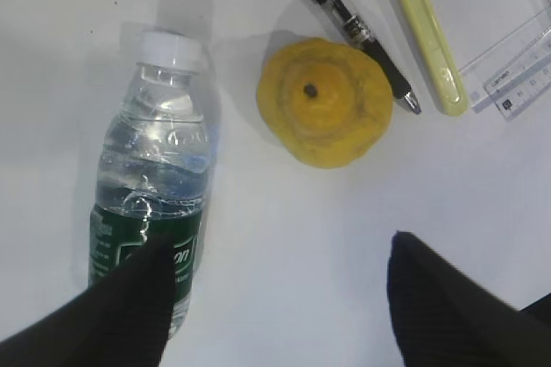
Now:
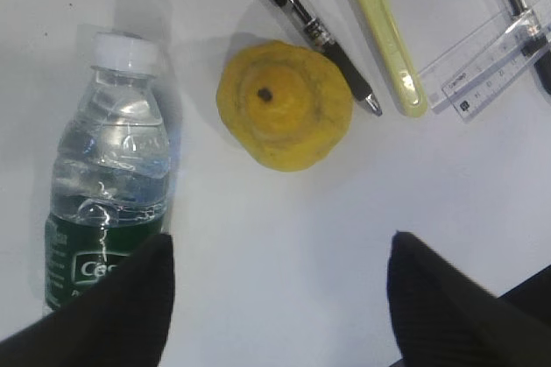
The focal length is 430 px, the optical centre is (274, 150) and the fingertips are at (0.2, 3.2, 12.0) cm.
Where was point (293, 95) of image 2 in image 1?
[337, 92]
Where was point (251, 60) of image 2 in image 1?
[293, 58]
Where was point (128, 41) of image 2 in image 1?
[173, 38]
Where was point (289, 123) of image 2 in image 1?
[332, 120]
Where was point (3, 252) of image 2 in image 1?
[48, 242]
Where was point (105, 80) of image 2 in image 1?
[150, 76]
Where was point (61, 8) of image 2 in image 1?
[107, 6]
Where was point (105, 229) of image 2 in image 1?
[148, 220]
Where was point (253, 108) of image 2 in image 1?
[297, 104]
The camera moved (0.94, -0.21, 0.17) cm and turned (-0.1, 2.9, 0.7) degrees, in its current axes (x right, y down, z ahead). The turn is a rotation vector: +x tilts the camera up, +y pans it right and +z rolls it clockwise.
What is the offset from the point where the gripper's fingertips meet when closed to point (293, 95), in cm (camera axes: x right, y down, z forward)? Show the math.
In image 1: (337, 92)
Lens distortion: small
With the camera's turn undone = (337, 92) rotated by (0.1, -2.9, -0.7) degrees = (314, 91)
Shift in x = 314 - 293 = 21 px
Pixels from centre = 314 - 274 = 40 px
Depth = (focal length × move right - pixels from centre × move ahead) / shift = (430 × 0.94 - 40 × 0.17) / 21 = (404.2 - 6.8) / 21 = 397.4 / 21 = 18.9 cm
Right of the camera = (x - centre x) × depth / focal length = (293 - 274) × 18.9 / 430 = 0.8 cm
Down from the camera = (y - centre y) × depth / focal length = (95 - 150) × 18.9 / 430 = -2.4 cm
Offset = (right, down, depth) - fingertips = (0.8, -2.4, 18.9) - (0.2, 3.2, 12.0) = (0.6, -5.6, 6.9) cm
Between the fingers? no
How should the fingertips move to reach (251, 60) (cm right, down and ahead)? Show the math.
In image 1: (293, 58)
Lens distortion: small
With the camera's turn undone = (293, 58) rotated by (0.1, -2.9, -0.7) degrees = (270, 57)
Shift in x = 270 - 251 = 19 px
Pixels from centre = 270 - 274 = -4 px
Depth = (focal length × move right - pixels from centre × move ahead) / shift = (430 × 0.94 - (-4) × 0.17) / 19 = (404.2 - (-0.68)) / 19 = 404.88 / 19 = 21.3 cm
Right of the camera = (x - centre x) × depth / focal length = (251 - 274) × 21.3 / 430 = -1.1 cm
Down from the camera = (y - centre y) × depth / focal length = (60 - 150) × 21.3 / 430 = -4.5 cm
Offset = (right, down, depth) - fingertips = (-1.1, -4.5, 21.3) - (0.2, 3.2, 12.0) = (-1.3, -7.7, 9.3) cm
Between the fingers? no
